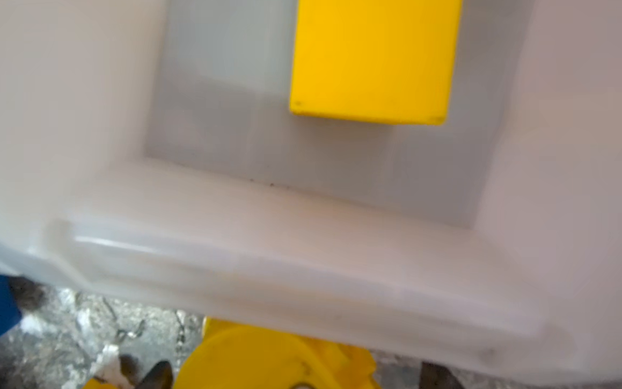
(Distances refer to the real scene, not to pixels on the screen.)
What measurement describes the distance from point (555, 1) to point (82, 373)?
0.178 m

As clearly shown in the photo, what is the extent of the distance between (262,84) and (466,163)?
0.065m

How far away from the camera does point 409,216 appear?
0.372ft

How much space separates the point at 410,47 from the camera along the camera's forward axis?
71 millimetres

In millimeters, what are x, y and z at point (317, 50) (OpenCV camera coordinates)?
(1, -26, 70)

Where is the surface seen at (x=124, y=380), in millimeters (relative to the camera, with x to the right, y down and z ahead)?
(-61, 56, 118)

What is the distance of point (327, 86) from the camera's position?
0.071 metres

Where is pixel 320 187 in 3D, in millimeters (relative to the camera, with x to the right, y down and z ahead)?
(3, -2, 110)

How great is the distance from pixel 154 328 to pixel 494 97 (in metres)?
0.123

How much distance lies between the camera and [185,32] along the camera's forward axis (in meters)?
0.097

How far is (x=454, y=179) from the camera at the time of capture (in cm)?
11.2

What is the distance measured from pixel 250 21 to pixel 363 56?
4.4 cm

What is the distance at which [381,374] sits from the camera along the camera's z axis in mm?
122

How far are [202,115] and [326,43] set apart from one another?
4.9cm

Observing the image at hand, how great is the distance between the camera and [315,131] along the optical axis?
0.107 metres

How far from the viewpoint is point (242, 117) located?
0.105 metres

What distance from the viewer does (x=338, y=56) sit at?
7.0 cm
